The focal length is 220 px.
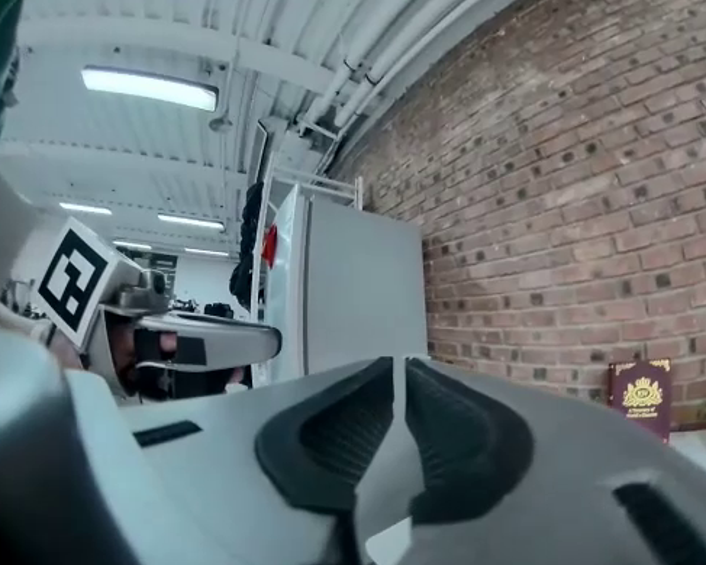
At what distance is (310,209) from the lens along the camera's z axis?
2.163ft

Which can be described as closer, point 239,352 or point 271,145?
point 239,352

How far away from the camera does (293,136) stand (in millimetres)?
1693

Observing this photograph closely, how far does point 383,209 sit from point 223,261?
5.462 metres

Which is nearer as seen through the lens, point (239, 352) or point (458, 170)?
point (239, 352)

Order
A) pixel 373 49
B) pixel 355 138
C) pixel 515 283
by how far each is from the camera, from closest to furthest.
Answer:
pixel 515 283, pixel 373 49, pixel 355 138

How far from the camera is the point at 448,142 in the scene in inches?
31.91

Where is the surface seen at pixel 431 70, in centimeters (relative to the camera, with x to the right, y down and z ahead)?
(41.0, -126.8, 87.9)

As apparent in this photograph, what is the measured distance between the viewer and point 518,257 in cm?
57.2

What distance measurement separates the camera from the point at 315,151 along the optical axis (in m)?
1.874

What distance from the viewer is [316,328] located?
64.0 cm

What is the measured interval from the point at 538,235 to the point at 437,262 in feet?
1.441

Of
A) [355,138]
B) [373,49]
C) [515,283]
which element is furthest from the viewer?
[355,138]

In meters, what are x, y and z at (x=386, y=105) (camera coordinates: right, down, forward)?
(0.195, -1.314, 1.291)

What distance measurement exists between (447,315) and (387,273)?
317 millimetres

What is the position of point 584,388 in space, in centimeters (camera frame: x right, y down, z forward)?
(61.2, 33.3, 37.5)

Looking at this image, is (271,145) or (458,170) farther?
(271,145)

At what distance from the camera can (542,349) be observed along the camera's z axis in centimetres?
49.9

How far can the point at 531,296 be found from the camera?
1.758 feet

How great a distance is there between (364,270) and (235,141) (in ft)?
8.025

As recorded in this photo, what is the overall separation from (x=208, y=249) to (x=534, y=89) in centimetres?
623.1

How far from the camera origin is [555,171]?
1.407ft

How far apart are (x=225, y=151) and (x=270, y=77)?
1.231 metres
